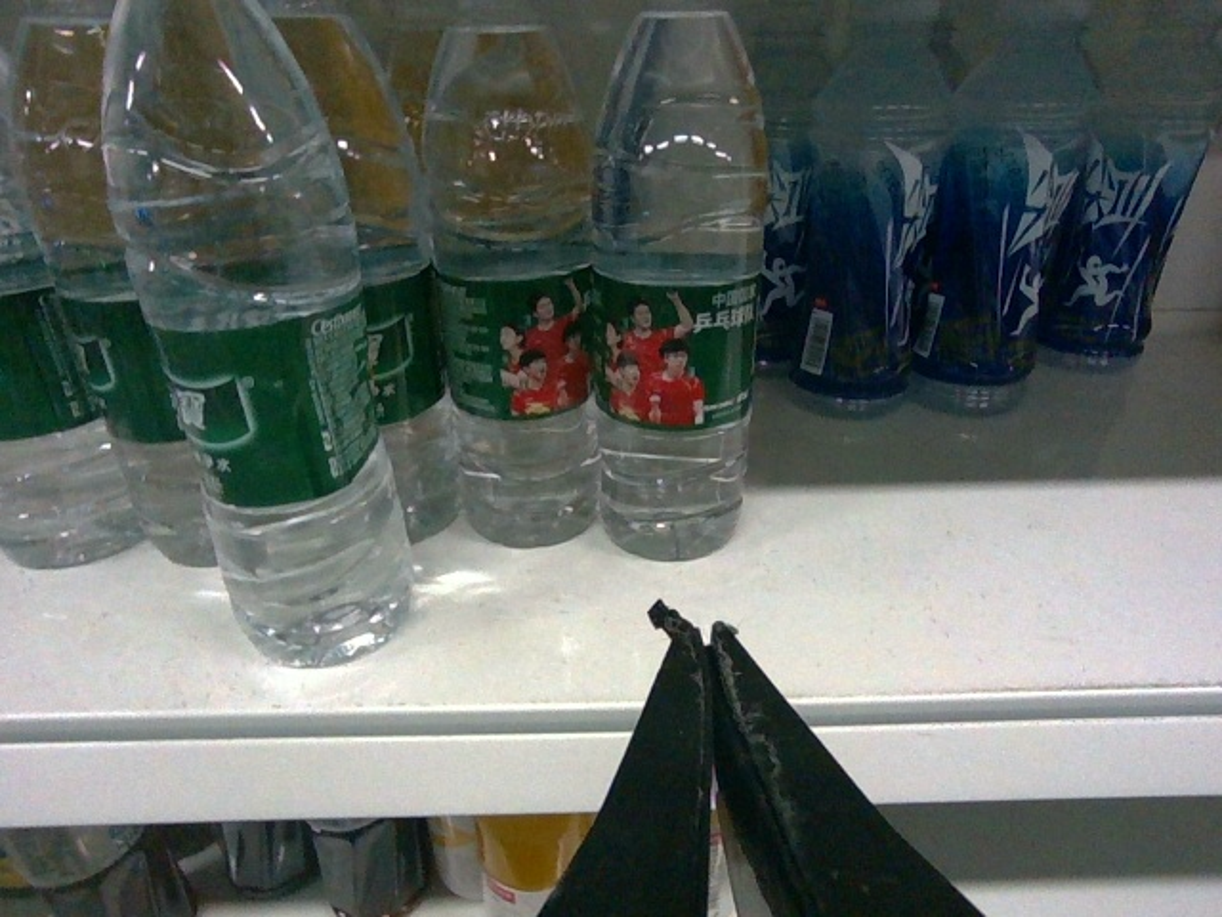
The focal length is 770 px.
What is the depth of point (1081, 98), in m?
0.36
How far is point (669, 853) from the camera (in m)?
0.06
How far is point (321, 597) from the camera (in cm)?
25.0
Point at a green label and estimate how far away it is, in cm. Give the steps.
Pixel: (273, 400)
Opposite edges: (260, 326), (287, 502)
Apparent size = √((287 − 260)² + (502 − 326)²) = 178 px
True size ≈ 5.2 cm
Distance from the camera = focal length × true size ÷ apparent size = 770 × 5.2 ÷ 178 = 22.5 cm
